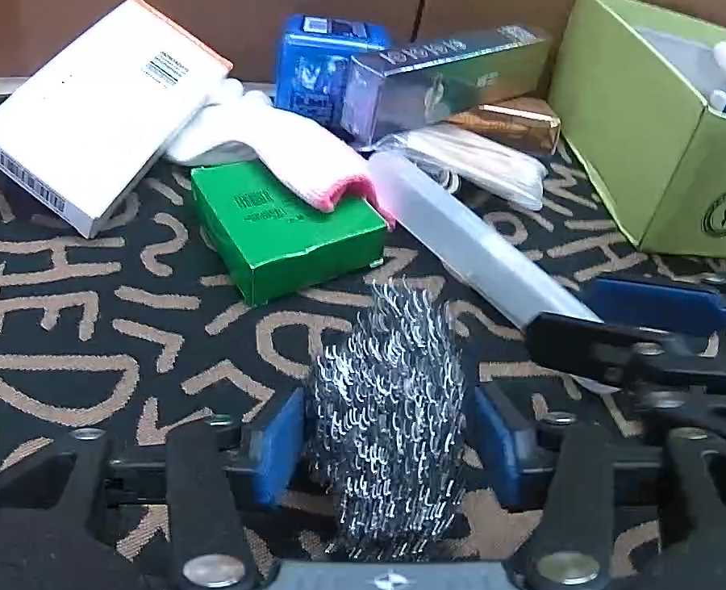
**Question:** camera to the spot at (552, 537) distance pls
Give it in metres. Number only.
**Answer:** 0.066

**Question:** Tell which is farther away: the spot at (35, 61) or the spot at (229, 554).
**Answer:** spot at (35, 61)

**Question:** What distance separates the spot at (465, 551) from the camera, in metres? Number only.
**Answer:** 0.160

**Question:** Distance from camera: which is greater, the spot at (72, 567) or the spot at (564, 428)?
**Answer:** spot at (564, 428)

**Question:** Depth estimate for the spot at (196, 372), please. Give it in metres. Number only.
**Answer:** 0.189

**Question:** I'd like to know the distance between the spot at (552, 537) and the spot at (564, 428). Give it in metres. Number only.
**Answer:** 0.034

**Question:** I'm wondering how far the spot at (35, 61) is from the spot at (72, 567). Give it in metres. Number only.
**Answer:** 0.334

